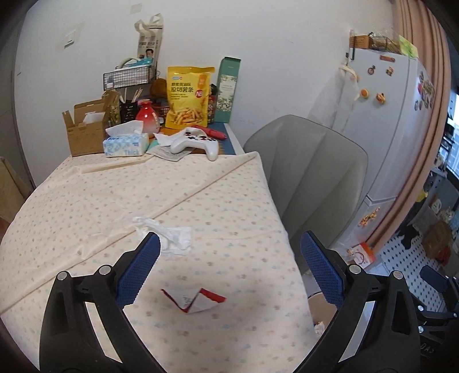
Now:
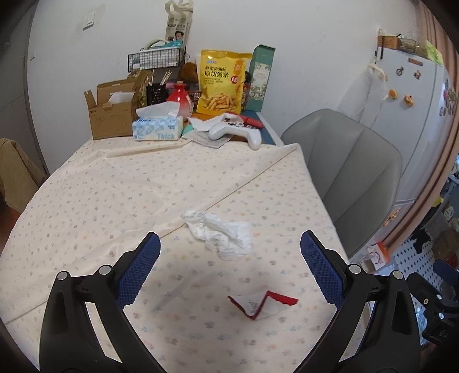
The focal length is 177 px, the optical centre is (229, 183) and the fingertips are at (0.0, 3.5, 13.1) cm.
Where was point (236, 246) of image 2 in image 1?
[176, 248]
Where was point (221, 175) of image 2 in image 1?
[173, 186]
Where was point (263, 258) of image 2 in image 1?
[201, 259]
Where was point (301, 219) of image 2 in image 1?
[246, 224]
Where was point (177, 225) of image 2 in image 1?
[130, 229]
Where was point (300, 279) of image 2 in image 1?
[236, 279]
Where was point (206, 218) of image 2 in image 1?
[146, 222]
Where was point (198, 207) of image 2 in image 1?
[148, 215]
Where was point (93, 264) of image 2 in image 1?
[66, 261]
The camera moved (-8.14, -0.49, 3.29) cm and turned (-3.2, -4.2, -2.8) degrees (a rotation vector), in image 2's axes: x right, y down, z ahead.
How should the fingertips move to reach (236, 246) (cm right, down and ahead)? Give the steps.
In image 1: (176, 248)
Lens distortion: too large to triangulate
Estimated depth ≈ 24.1 cm
Right of the camera ≈ 1.0 cm
Down from the camera ≈ 8.9 cm
Offset = (right, down, depth) - fingertips = (1.0, 8.9, 24.1) - (0.0, 3.5, 13.1) = (1.0, 5.4, 11.0) cm
Between the fingers? no
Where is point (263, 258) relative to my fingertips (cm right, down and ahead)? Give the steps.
In image 1: (201, 259)
Lens distortion: too large to triangulate
Estimated depth ≈ 24.2 cm
Right of the camera ≈ 5.0 cm
Down from the camera ≈ 11.0 cm
Offset = (right, down, depth) - fingertips = (5.0, 11.0, 24.2) - (0.0, 3.5, 13.1) = (5.0, 7.5, 11.1) cm
Between the fingers? no
